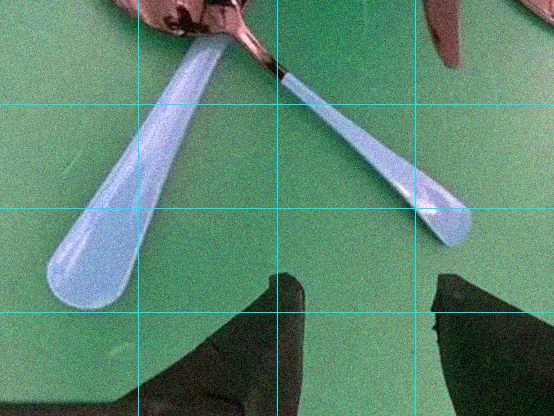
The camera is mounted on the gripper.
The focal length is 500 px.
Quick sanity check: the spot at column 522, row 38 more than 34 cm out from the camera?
No
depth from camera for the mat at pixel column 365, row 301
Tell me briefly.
Close to 18.4 cm.
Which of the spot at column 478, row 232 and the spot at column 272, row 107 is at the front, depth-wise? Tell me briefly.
Pretty sure it's the spot at column 272, row 107.
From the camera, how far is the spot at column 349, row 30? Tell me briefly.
Looks like 17.9 cm.
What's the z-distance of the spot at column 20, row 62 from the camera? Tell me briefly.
Approximately 14.8 cm.
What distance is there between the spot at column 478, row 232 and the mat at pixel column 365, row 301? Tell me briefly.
Best guess: 5.8 cm.
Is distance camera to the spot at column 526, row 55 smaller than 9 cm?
No
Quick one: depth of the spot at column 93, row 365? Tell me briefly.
It's about 15.5 cm away.
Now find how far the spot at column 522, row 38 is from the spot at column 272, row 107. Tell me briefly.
I'd say 11.7 cm.
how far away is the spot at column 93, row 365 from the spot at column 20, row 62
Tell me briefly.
9.0 cm or so.
